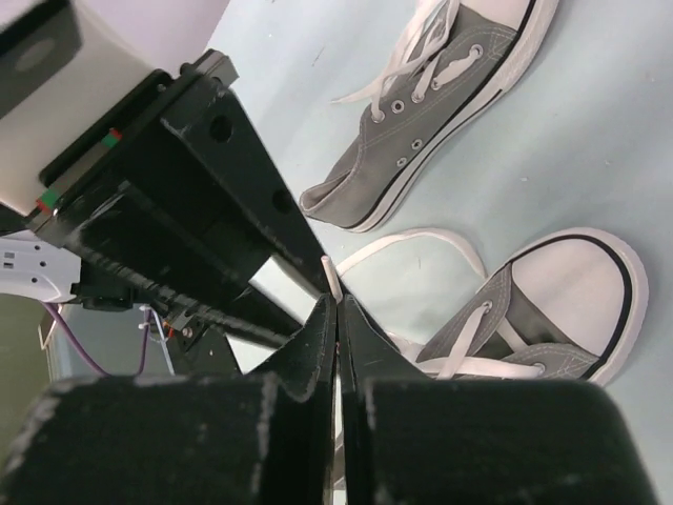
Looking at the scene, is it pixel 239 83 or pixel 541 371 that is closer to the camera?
pixel 541 371

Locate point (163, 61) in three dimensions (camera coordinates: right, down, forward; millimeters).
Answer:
(-281, -306, 644)

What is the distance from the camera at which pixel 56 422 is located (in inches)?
1.29

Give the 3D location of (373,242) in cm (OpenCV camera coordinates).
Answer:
(3.0, -1.2, 38.6)

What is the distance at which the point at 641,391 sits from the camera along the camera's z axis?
0.243m

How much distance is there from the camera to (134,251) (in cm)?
12.8

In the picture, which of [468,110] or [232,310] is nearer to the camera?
[232,310]

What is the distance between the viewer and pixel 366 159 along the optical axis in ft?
1.046

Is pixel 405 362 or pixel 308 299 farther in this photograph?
pixel 308 299

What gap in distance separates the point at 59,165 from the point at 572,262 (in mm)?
249

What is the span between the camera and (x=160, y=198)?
0.129m

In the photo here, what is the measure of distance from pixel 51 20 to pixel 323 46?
1.358ft

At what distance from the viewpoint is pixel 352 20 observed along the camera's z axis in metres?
0.437

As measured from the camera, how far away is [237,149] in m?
0.131

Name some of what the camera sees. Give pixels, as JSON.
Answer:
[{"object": "white lace", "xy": [329, 274]}]

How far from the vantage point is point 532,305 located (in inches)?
9.69

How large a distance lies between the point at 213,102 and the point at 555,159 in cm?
25.4

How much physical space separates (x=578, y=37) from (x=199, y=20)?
0.549 metres
